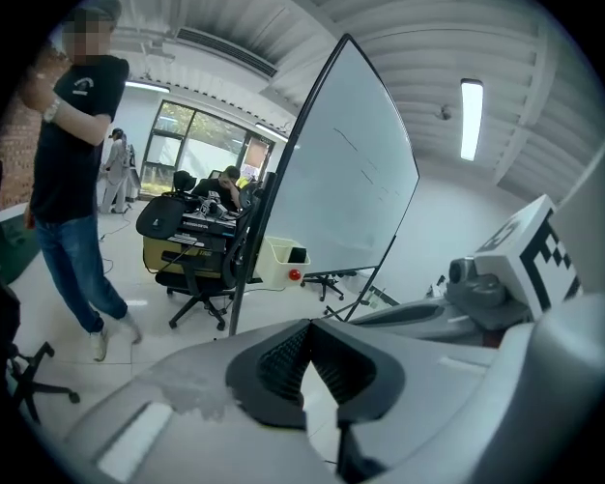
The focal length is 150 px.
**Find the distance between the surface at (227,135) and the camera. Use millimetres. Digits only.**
2905

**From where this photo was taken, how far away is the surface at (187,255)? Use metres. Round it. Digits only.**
0.69

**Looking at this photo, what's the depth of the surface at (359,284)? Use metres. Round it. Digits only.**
2.35

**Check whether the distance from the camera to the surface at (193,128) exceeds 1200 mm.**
Yep

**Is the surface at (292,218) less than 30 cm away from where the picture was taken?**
Nope

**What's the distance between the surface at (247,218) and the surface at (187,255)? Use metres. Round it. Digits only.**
0.41

